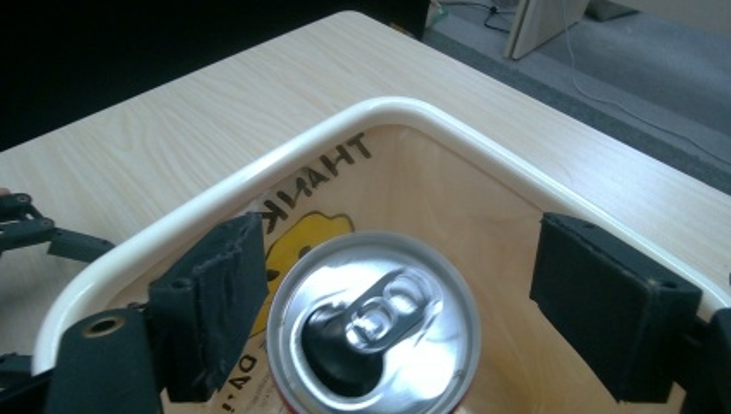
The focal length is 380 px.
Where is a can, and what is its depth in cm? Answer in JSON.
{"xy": [374, 332], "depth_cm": 9.1}
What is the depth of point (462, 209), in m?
0.170
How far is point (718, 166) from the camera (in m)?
1.284
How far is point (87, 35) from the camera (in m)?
0.668
